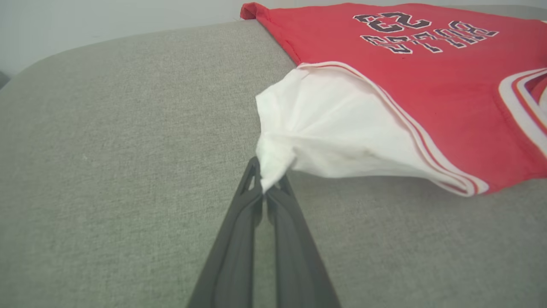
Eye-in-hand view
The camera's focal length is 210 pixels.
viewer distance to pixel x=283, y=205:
0.073 m.
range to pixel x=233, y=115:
0.184 m.
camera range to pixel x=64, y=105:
0.208 m.
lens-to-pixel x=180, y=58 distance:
0.249 m.
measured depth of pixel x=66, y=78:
0.244 m.
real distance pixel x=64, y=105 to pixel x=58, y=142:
0.058 m.
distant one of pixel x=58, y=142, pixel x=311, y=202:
Pixel x=58, y=142.
